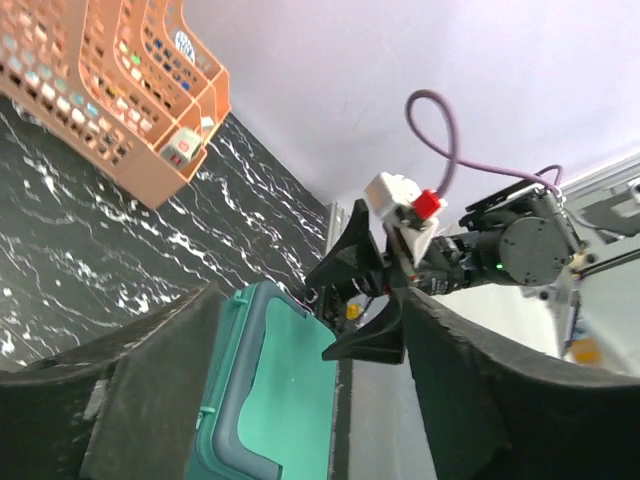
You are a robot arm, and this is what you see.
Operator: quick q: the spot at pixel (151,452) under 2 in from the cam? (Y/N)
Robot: N
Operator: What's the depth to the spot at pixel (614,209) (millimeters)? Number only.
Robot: 939
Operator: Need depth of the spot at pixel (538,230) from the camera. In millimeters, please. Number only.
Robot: 319
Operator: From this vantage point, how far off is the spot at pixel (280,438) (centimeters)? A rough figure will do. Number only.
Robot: 38
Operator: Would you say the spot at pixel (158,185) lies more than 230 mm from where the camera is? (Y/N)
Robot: Y
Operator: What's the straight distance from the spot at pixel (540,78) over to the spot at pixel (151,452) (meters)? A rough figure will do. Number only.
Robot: 0.97
